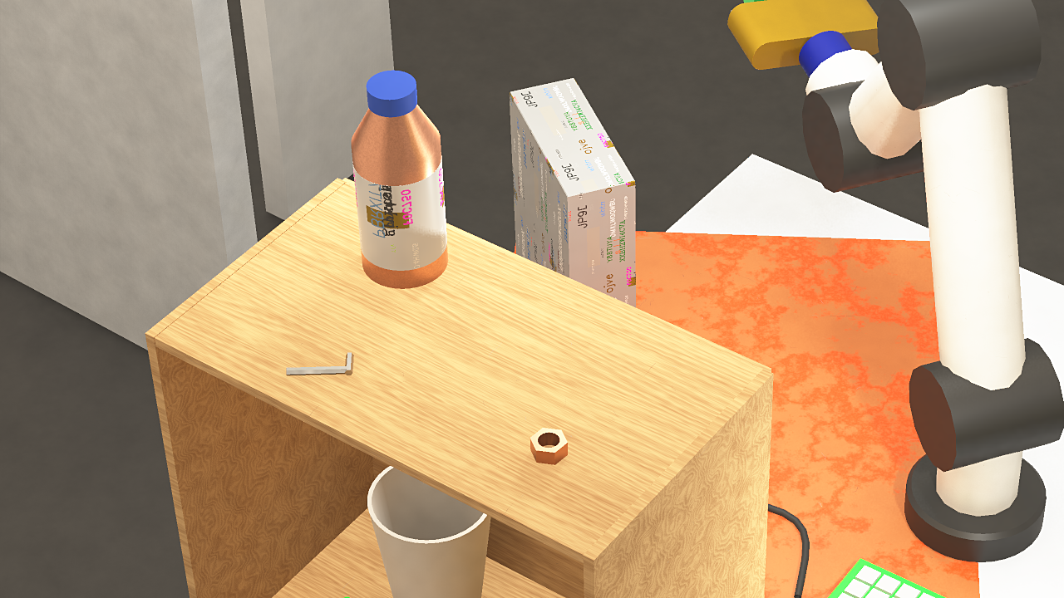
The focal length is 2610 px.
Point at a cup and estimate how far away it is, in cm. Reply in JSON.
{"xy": [427, 519], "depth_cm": 182.3}
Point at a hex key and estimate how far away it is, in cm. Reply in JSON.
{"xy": [324, 369], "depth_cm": 157.3}
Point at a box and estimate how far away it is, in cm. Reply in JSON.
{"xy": [572, 191], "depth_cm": 232.6}
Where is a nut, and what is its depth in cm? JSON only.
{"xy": [549, 439], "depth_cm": 152.0}
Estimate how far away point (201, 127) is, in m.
3.342
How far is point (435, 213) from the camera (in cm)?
160.8
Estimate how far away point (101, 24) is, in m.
3.356
